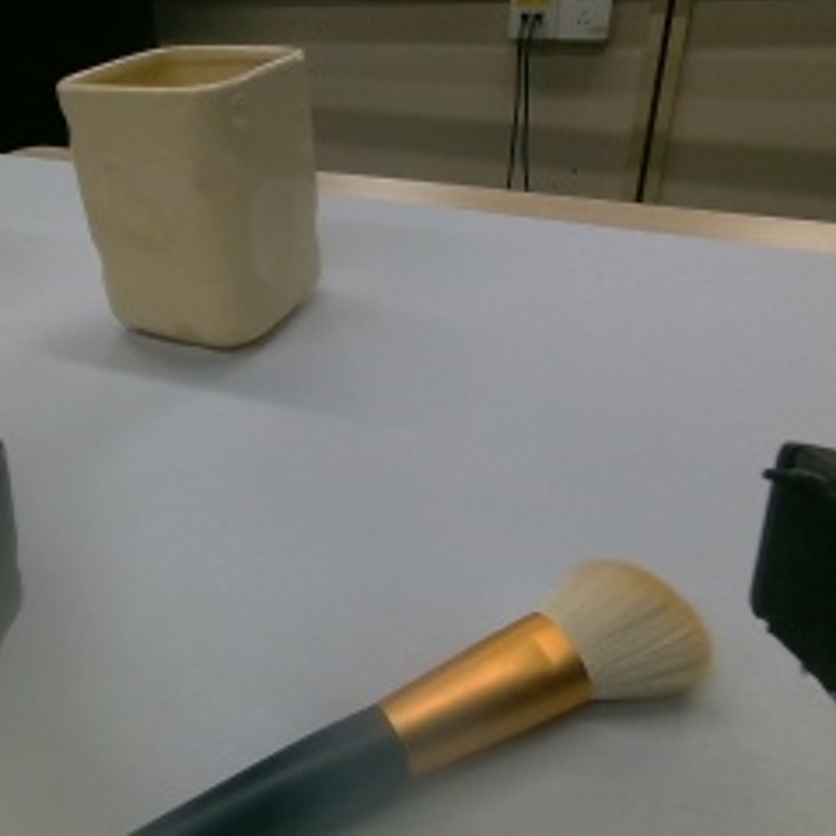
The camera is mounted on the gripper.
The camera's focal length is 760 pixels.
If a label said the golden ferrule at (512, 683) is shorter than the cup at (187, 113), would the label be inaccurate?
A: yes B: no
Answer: B: no
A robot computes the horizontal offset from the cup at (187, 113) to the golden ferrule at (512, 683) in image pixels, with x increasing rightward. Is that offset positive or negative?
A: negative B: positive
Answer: B: positive
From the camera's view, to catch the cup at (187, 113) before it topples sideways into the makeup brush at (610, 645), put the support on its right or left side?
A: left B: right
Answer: B: right
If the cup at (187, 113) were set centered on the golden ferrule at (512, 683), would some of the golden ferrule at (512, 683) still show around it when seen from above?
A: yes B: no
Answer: B: no
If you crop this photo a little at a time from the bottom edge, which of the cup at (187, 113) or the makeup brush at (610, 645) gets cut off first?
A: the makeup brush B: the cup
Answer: A: the makeup brush
